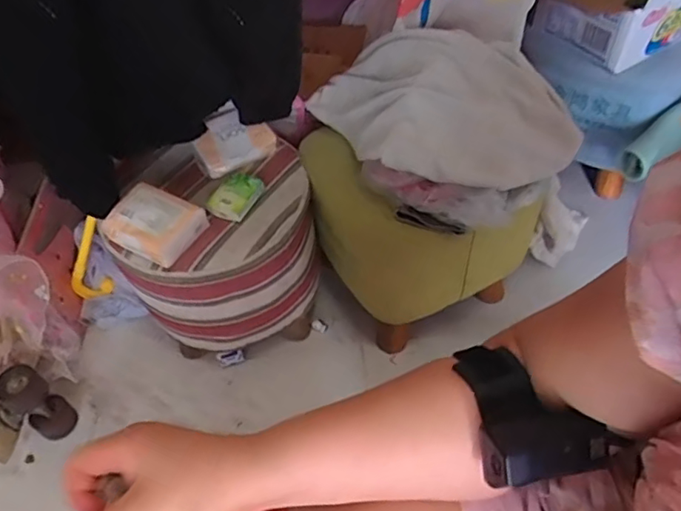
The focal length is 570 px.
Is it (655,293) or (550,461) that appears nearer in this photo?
(655,293)

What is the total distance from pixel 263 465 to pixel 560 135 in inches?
22.45

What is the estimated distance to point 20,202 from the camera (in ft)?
3.594

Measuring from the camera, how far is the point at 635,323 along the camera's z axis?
0.261 meters

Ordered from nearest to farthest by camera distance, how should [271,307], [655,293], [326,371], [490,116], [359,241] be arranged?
[655,293] < [490,116] < [359,241] < [271,307] < [326,371]

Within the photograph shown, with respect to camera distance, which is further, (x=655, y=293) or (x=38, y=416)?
(x=38, y=416)

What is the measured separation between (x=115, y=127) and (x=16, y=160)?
1.624ft

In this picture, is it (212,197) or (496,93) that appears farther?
(212,197)

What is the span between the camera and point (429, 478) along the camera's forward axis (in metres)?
0.345

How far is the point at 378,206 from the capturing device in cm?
75.4

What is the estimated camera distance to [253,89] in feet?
2.554

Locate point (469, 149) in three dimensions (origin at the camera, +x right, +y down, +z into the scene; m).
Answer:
(0.151, -0.124, 0.663)

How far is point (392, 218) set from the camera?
74.4cm

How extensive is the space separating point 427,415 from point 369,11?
38.93 inches

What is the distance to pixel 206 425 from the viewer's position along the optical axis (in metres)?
0.895

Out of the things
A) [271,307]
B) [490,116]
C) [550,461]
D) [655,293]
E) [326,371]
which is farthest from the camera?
[326,371]

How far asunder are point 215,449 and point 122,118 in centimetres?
51.5

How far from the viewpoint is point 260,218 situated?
786 millimetres

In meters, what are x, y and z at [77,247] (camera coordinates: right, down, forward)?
(-0.471, -0.014, 1.018)

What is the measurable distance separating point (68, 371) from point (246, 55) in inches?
21.03

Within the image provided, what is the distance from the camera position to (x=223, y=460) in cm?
32.2

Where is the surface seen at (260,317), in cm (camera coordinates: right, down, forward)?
(-12.0, 9.2, 85.0)

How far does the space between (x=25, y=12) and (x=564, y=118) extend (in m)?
0.632
